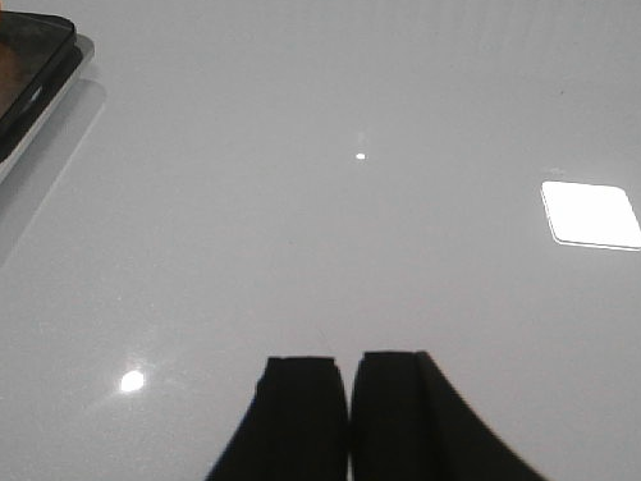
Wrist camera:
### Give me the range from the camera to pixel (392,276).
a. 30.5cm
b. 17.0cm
a.

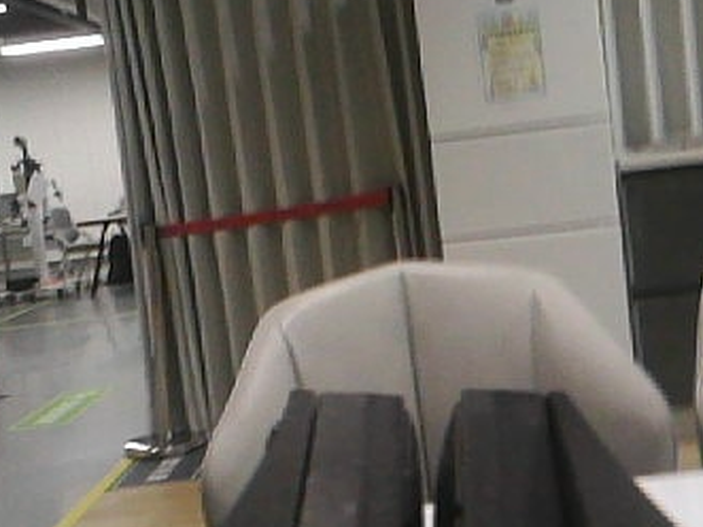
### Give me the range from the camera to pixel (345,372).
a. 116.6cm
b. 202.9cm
a.

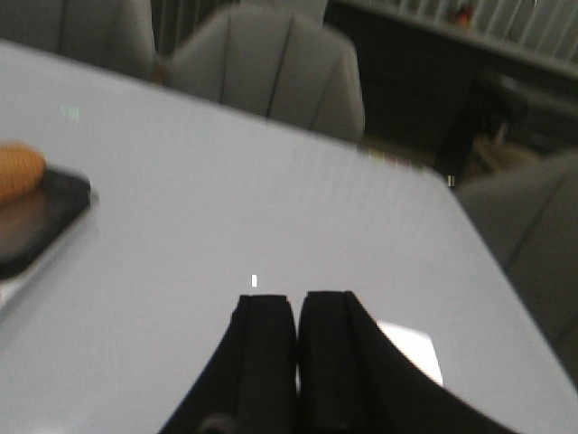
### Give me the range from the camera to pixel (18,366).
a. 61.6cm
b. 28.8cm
b.

